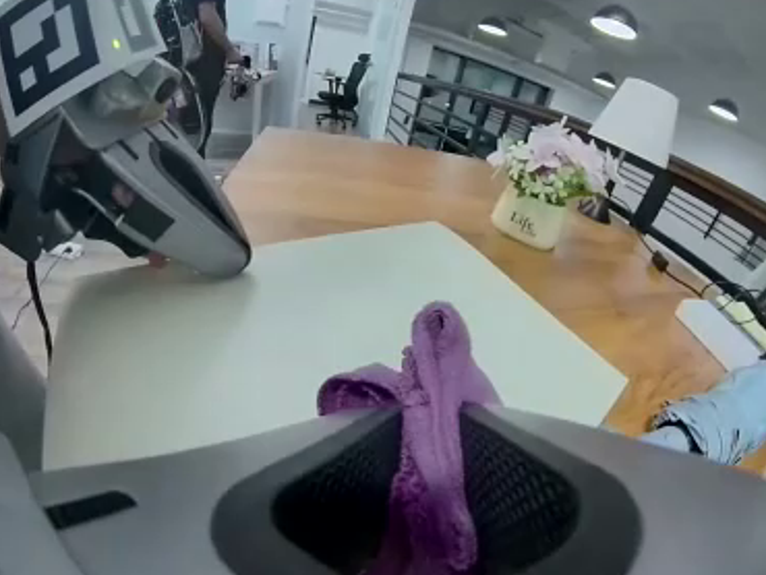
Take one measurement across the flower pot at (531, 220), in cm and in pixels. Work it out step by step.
True size: about 11.4 cm
Opposite edges: (496, 206), (560, 231)
Size in pixels = sqrt((560 - 496)^2 + (231 - 206)^2) = 69 px
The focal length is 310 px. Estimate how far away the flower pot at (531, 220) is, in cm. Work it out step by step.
Distance = focal length * true size / size in pixels = 310 * 11.4 / 69 = 51.2 cm
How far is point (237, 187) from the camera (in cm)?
42.8
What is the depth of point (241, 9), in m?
2.45
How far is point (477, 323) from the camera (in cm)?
21.9
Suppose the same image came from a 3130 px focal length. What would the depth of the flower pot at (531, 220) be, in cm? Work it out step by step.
Distance = focal length * true size / size in pixels = 3130 * 11.4 / 69 = 517.1 cm
